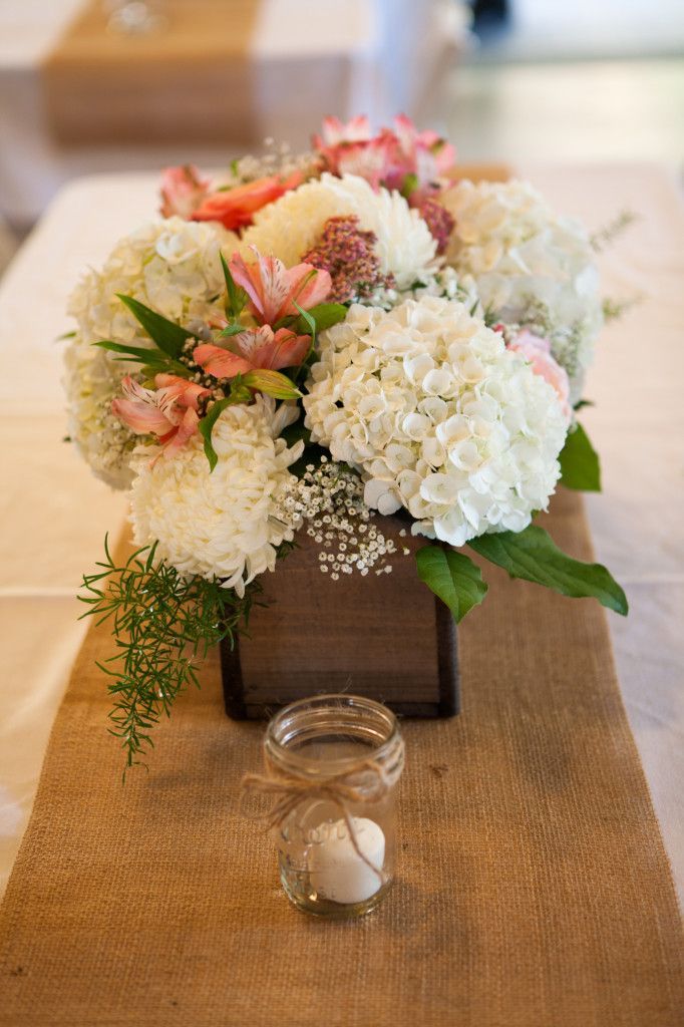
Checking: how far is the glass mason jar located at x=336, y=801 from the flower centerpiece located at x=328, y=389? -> The estimated distance from the flower centerpiece located at x=328, y=389 to the glass mason jar located at x=336, y=801 is 8.5 in.
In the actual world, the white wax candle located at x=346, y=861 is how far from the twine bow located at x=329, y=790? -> A string stretched from the white wax candle located at x=346, y=861 to the twine bow located at x=329, y=790 would measure 1.9 in.
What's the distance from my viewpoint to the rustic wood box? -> The camera depth at the rustic wood box is 35.7 in.
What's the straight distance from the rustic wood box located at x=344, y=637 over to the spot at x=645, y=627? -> The distance separating the rustic wood box located at x=344, y=637 and the spot at x=645, y=627 is roughly 8.4 in.
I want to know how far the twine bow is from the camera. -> The distance between the lens and the twine bow is 30.2 in.
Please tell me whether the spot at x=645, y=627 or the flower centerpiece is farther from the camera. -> Of the spot at x=645, y=627 and the flower centerpiece, the more remote from the camera is the spot at x=645, y=627.
